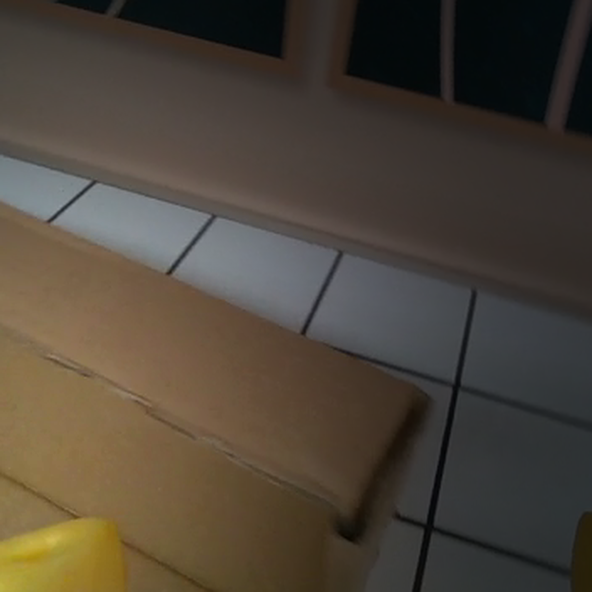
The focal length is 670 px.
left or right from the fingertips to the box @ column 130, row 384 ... left
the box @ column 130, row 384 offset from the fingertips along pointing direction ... 7 cm
